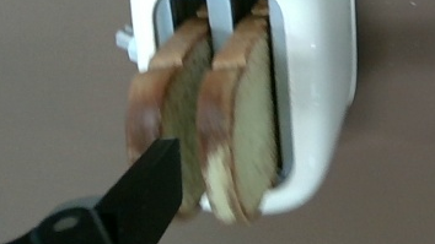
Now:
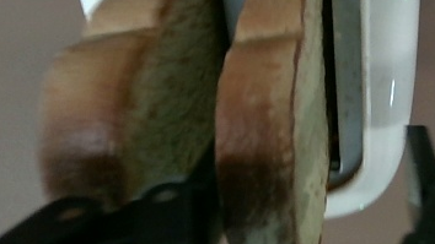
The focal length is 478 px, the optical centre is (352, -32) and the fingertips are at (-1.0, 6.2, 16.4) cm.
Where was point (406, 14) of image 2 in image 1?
[316, 67]
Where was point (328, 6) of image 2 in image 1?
[272, 62]
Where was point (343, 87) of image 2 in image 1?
[283, 116]
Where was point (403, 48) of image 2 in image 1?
[316, 89]
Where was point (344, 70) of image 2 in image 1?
[283, 104]
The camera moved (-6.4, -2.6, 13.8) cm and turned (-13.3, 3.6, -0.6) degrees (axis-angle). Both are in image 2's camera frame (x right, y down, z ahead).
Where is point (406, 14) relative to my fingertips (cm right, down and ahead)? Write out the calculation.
In image 1: (316, 67)
Lens distortion: small
With the camera's turn undone = (316, 67) rotated by (13.3, -3.6, 0.6) degrees = (286, -46)
Parallax in x = 286 − 406 = -120 px
Pixels from centre = 286 − 352 = -66 px
Depth = (focal length × move right − pixels from centre × move ahead) / parallax = (478 × (-6.4) − (-66) × 13.8) / (-120) = (-3059.2 − (-910.8)) / (-120) = -2148.4 / (-120) = 17.9 cm
Right of the camera = (x − centre x) × depth / focal length = (406 − 352) × 17.9 / 478 = 2.0 cm
Down from the camera = (y − centre y) × depth / focal length = (14 − (-32)) × 17.9 / 478 = 1.7 cm
Offset = (right, down, depth) − fingertips = (2.0, 1.7, 17.9) − (-1.0, 6.2, 16.4) = (3.0, -4.5, 1.5) cm
Is that point where the fingertips would close? no
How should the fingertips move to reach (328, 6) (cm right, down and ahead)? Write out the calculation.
In image 1: (272, 62)
Lens distortion: small
With the camera's turn undone = (272, 62) rotated by (13.3, -3.6, 0.6) degrees = (242, -51)
Parallax in x = 242 − 328 = -86 px
Pixels from centre = 242 − 352 = -110 px
Depth = (focal length × move right − pixels from centre × move ahead) / parallax = (478 × (-6.4) − (-110) × 13.8) / (-86) = (-3059.2 − (-1518)) / (-86) = -1541.2 / (-86) = 17.9 cm
Right of the camera = (x − centre x) × depth / focal length = (328 − 352) × 17.9 / 478 = -0.9 cm
Down from the camera = (y − centre y) × depth / focal length = (6 − (-32)) × 17.9 / 478 = 1.4 cm
Offset = (right, down, depth) − fingertips = (-0.9, 1.4, 17.9) − (-1.0, 6.2, 16.4) = (0.1, -4.8, 1.5) cm
Is that point where the fingertips would close? no
